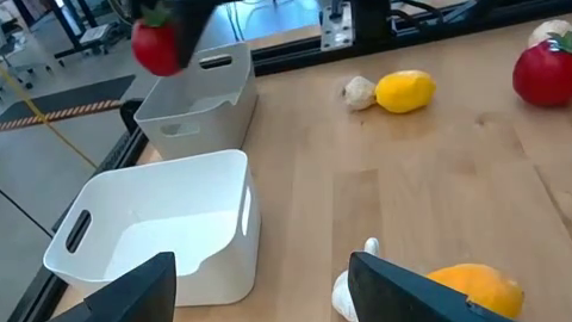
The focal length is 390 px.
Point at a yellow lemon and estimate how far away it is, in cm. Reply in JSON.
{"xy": [405, 90], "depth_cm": 45.7}
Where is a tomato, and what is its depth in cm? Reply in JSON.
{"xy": [555, 67], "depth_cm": 37.6}
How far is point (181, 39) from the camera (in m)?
0.390
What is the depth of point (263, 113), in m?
0.586
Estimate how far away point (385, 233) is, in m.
0.364
